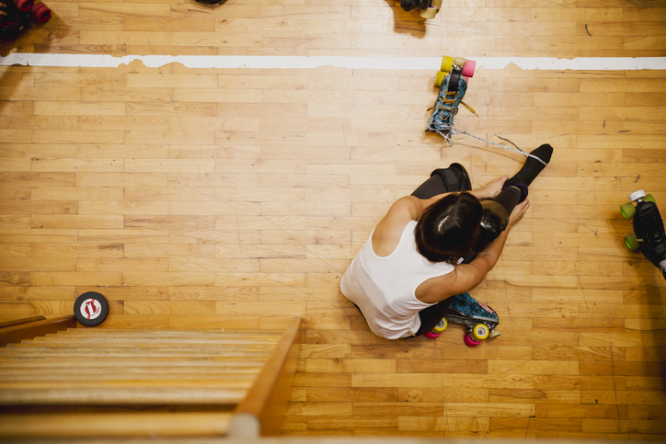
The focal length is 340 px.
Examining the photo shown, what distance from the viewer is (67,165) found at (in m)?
2.30

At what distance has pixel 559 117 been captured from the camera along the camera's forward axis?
2.30 metres

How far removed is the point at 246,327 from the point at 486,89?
2272 mm

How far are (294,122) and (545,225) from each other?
183cm

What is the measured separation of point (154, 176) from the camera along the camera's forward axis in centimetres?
229

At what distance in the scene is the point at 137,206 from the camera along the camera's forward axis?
229 cm

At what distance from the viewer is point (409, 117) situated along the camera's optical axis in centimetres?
229

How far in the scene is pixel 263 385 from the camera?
1.00 meters

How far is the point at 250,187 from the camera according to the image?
7.50 feet

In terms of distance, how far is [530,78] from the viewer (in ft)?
7.53

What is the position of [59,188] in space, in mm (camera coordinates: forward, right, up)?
(2295, -1855, 224)

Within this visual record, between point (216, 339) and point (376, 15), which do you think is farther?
point (376, 15)

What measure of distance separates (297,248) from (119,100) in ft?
5.19

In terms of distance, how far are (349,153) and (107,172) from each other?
165 cm

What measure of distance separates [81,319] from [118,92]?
1.54 meters

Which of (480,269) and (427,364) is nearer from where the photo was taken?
(480,269)

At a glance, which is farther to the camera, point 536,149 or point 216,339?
point 536,149

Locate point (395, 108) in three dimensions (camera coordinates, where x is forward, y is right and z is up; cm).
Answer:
(229, 42, 76)

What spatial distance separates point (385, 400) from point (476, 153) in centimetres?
175

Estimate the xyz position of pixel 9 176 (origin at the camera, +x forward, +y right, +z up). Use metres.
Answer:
(2.30, -2.19, 0.31)

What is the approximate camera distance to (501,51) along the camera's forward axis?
2.29 meters
